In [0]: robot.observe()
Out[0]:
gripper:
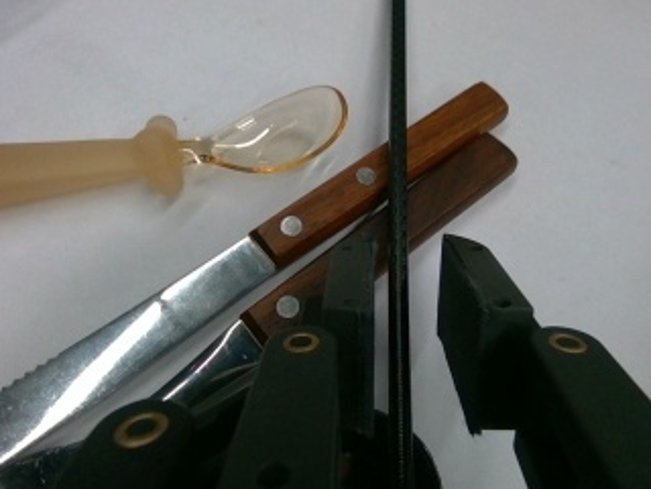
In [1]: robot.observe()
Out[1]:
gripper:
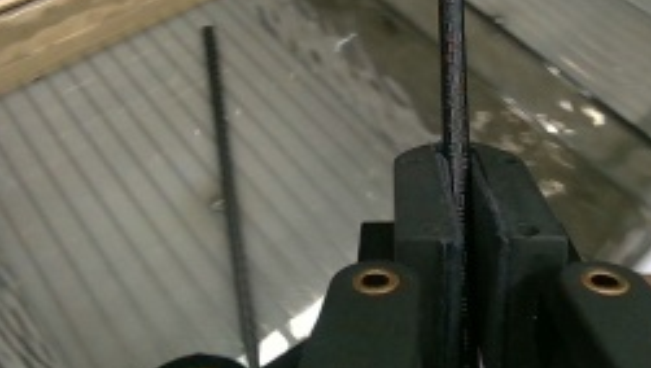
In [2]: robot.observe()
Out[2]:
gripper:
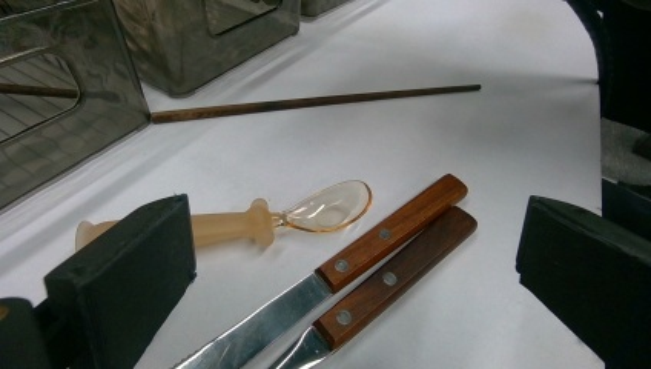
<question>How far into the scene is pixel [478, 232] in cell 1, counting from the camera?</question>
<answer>Approximately 87 millimetres.</answer>
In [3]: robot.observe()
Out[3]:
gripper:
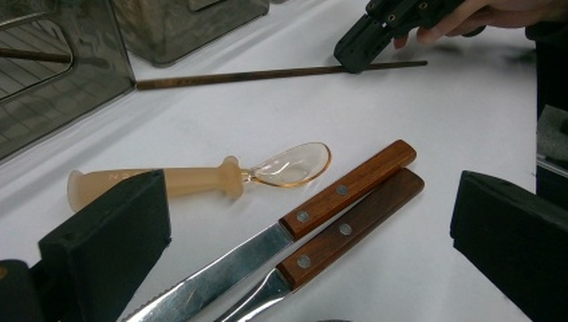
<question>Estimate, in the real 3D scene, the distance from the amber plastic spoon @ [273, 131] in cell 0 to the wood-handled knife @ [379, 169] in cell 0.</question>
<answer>About 39 millimetres.</answer>
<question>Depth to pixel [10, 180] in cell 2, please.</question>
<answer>It's roughly 154 millimetres from the lens.</answer>
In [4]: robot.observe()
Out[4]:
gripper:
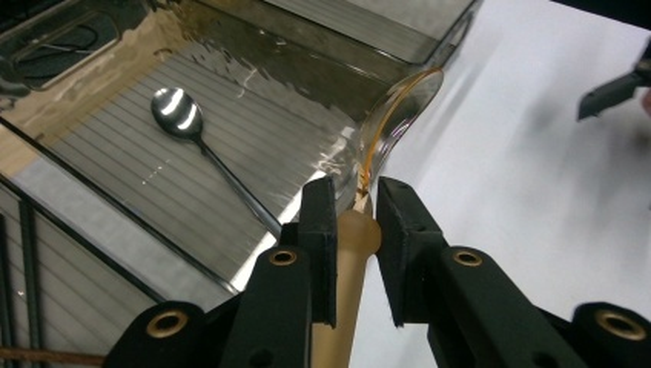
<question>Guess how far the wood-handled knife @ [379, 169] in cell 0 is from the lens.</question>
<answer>Around 133 millimetres.</answer>
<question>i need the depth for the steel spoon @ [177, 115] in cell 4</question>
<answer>Its depth is about 263 millimetres.</answer>
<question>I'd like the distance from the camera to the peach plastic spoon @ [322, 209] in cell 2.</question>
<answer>Roughly 178 millimetres.</answer>
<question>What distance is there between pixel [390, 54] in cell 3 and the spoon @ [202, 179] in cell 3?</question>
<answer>Just about 227 millimetres.</answer>
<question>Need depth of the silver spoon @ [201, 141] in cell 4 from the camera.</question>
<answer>The silver spoon @ [201, 141] in cell 4 sits about 272 millimetres away.</answer>
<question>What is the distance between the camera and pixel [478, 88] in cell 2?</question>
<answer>Depth: 281 millimetres.</answer>
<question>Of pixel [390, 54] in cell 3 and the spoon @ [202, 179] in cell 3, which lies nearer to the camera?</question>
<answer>The spoon @ [202, 179] in cell 3, it seems.</answer>
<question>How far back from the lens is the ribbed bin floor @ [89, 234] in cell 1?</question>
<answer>237 millimetres.</answer>
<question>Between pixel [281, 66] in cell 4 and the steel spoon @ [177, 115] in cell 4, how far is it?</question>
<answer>They're about 92 millimetres apart.</answer>
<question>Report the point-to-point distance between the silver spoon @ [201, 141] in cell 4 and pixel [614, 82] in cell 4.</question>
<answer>roughly 318 millimetres</answer>
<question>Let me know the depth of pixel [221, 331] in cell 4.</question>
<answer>Looks like 62 millimetres.</answer>
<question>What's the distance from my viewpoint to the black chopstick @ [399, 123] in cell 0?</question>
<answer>140 millimetres.</answer>
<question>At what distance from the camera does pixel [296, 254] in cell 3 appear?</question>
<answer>Estimated at 130 millimetres.</answer>
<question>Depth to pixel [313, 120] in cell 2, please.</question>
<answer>That's 230 millimetres.</answer>
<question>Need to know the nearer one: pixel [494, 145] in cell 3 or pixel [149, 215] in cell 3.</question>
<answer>Pixel [149, 215] in cell 3, I think.</answer>
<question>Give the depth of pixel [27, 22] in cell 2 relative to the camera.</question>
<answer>Its depth is about 133 millimetres.</answer>
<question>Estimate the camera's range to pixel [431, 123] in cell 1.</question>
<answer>Maybe 215 millimetres.</answer>
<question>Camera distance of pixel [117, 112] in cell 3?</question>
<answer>Depth: 191 millimetres.</answer>
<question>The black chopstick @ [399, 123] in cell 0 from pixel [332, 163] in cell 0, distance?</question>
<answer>Close to 25 millimetres.</answer>
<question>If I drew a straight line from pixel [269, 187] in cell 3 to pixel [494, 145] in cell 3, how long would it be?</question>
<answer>About 171 millimetres.</answer>
